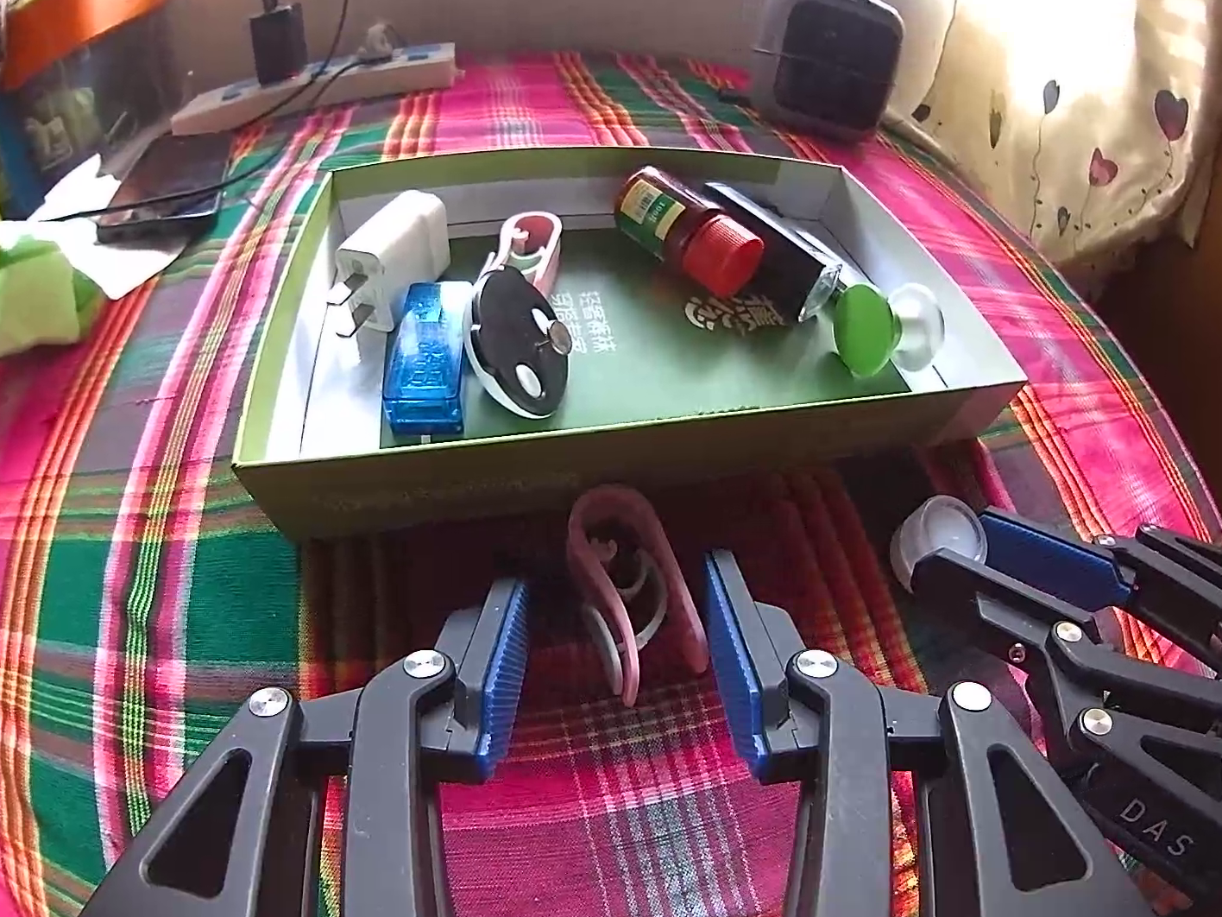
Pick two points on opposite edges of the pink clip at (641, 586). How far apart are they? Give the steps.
Real span ≈ 2.3 cm
Opposite edges: (586, 607), (680, 572)
Span in the image = √((680 - 586)² + (607 - 572)²) = 100 px
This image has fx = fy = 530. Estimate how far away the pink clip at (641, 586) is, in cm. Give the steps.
Depth = focal length · real span / span in the image = 530 · 2.3 / 100 = 12.2 cm
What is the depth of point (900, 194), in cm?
31.8
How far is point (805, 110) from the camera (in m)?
0.346
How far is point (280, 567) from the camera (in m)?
0.118
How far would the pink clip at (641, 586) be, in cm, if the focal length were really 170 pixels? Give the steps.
Depth = focal length · real span / span in the image = 170 · 2.3 / 100 = 3.9 cm
